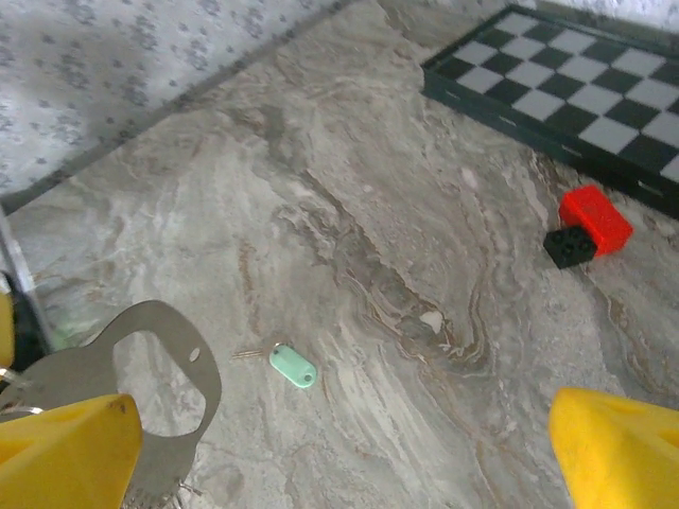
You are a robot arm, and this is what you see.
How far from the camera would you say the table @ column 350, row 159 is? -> 51.1cm
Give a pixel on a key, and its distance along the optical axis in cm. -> column 292, row 366, 36.8cm
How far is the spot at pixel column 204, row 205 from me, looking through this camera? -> 51.3cm
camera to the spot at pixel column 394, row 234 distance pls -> 43.4cm
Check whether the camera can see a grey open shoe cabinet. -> No
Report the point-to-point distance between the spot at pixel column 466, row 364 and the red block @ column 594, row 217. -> 17.6cm
